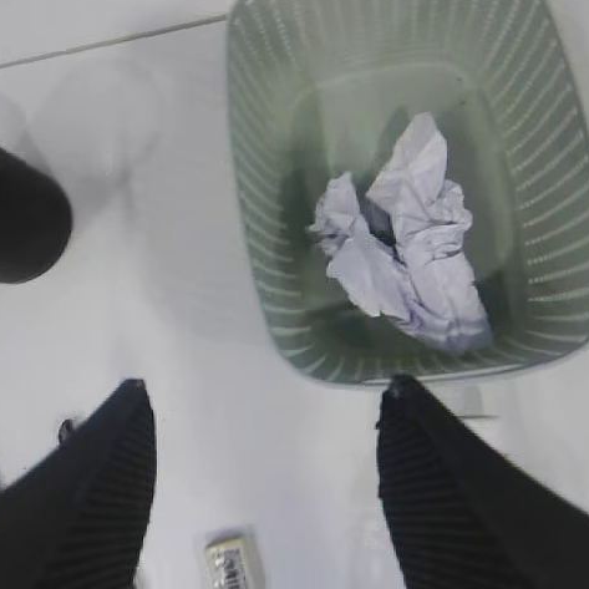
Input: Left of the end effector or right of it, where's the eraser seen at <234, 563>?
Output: Left
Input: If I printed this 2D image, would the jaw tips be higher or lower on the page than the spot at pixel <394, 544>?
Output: Higher
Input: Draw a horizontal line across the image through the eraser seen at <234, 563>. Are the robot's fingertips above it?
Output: Yes
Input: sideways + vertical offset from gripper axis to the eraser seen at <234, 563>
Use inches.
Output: Left: 1 inch, then down: 8 inches
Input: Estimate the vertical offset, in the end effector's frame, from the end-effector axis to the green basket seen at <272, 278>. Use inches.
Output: Down: 2 inches
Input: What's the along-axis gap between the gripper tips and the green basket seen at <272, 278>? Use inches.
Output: ~7 inches
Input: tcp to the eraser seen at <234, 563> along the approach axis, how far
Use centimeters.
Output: ~14 centimeters
